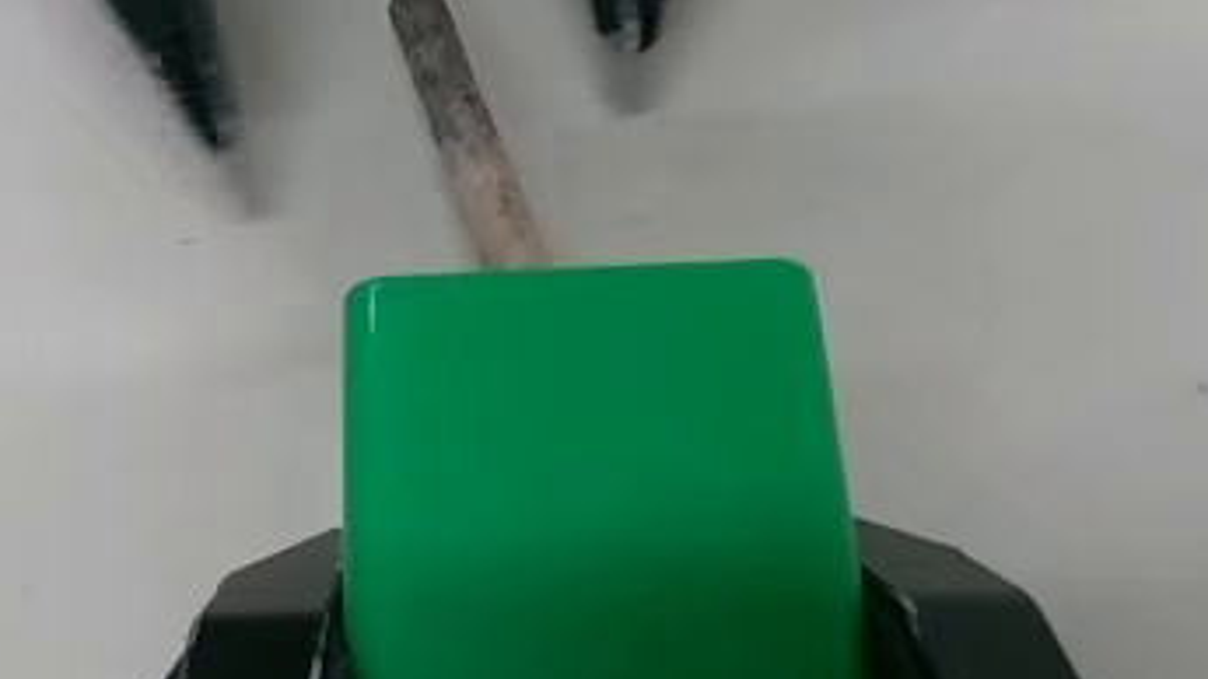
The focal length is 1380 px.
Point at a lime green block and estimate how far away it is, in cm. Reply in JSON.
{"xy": [600, 526], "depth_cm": 7.5}
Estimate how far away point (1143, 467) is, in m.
0.10
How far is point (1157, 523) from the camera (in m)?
0.10
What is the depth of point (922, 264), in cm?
10.9
